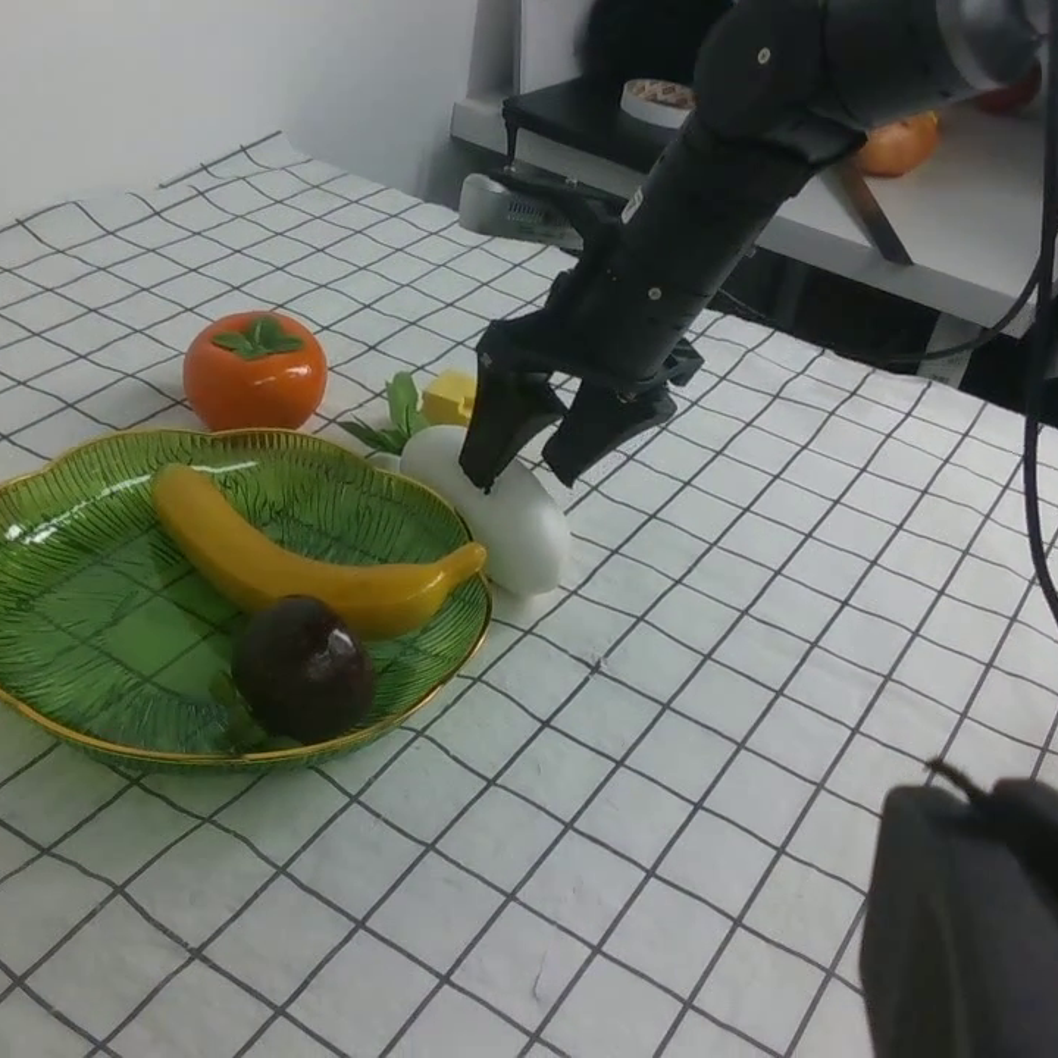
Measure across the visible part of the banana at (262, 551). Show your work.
True size: about 14.7 cm
Edge pixels: (163, 525), (445, 599)
Size in the image = sqrt((445 - 163)^2 + (599 - 525)^2) = 292 px
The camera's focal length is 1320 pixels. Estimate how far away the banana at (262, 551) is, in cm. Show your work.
Depth = focal length * true size / size in the image = 1320 * 14.7 / 292 = 66.5 cm
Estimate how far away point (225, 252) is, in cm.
102.8
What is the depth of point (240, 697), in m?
0.572
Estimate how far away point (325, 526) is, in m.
0.710
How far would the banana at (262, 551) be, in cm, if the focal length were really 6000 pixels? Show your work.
Depth = focal length * true size / size in the image = 6000 * 14.7 / 292 = 302.1 cm
